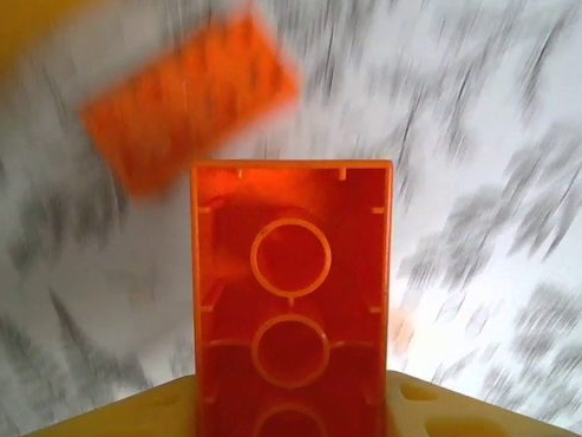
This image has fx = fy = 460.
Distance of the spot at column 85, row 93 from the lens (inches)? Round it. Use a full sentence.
The camera is separated from the spot at column 85, row 93 by 6 in.

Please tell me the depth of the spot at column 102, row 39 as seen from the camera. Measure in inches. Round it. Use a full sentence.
Seen from the camera, the spot at column 102, row 39 lies at a depth of 6 in.

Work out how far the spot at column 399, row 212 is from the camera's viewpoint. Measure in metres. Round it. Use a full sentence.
From the viewpoint of this photo, the spot at column 399, row 212 is 0.16 m away.

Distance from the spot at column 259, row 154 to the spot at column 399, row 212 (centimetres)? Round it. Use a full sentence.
Taking depth into account, the spot at column 399, row 212 and the spot at column 259, row 154 are 5 cm apart.

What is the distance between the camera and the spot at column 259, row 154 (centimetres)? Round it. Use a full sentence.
The spot at column 259, row 154 is at a depth of 16 cm.

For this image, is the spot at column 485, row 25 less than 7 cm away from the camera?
no

